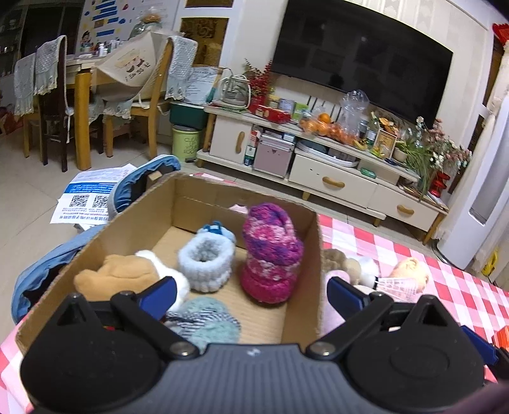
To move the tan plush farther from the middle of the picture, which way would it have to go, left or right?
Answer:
left
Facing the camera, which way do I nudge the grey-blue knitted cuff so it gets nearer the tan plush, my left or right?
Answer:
right
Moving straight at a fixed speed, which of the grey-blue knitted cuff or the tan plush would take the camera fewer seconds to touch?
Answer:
the tan plush
